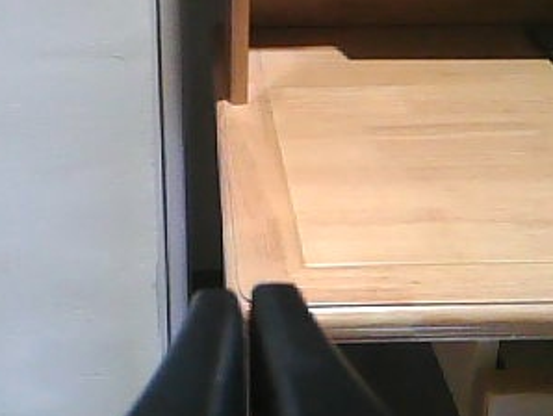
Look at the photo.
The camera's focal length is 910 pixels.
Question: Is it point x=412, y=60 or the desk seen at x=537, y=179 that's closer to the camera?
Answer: The desk seen at x=537, y=179

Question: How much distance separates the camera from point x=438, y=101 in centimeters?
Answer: Approx. 78.7 cm

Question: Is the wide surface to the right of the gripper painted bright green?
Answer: No, that surface is a light tan wood colour rather than bright green.

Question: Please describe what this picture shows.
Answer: The picture shows two dark gripper fingers in front of a light wooden piece of furniture with a panelled top, beside a pale grey upright surface on the left.

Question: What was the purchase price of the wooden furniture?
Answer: The purchase price of the wooden furniture cannot be determined from the photo.

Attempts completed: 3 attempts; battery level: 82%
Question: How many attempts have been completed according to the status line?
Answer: According to the status line, 3 attempts have been completed.

